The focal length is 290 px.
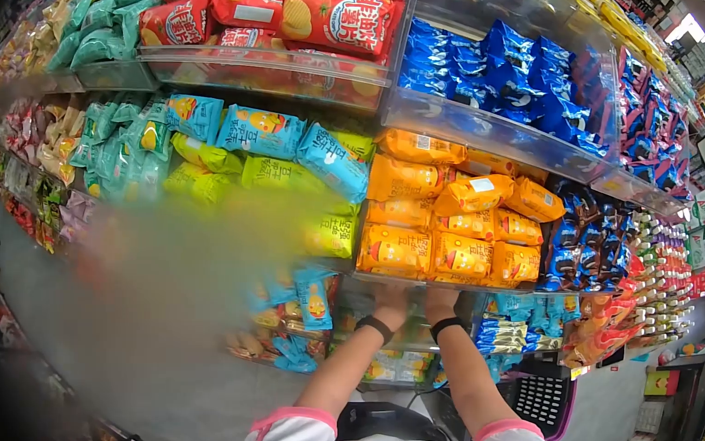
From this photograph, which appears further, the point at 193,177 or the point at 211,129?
the point at 193,177

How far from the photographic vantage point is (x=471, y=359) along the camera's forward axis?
36.6 cm

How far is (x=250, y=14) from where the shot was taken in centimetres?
21.3

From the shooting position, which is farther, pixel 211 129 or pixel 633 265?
pixel 633 265

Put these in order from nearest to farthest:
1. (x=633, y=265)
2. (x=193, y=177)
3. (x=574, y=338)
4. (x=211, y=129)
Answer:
(x=211, y=129)
(x=193, y=177)
(x=633, y=265)
(x=574, y=338)

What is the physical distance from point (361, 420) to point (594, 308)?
0.617m

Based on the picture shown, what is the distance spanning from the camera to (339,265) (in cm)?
51.2

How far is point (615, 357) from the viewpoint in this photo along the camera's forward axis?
52.5cm

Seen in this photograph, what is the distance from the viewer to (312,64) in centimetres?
22.9

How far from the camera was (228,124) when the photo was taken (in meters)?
0.311

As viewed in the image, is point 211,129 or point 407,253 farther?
point 407,253

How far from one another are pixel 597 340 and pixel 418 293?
0.485 metres

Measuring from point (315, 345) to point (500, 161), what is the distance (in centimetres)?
57.6

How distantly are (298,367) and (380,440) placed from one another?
0.400 metres

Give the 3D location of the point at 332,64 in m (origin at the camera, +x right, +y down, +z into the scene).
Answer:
(-0.022, -0.140, 0.229)

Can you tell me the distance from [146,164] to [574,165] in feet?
1.913

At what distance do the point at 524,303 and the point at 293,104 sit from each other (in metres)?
0.596

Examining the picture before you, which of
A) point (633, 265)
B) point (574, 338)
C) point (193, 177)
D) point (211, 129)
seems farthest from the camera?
point (574, 338)

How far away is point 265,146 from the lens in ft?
1.025

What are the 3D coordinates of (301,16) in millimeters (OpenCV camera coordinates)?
(-49, -165, 188)

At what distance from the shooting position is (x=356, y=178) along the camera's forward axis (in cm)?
33.2

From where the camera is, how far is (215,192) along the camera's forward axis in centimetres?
34.0

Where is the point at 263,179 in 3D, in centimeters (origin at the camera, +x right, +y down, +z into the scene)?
(-11.0, -4.7, 33.2)
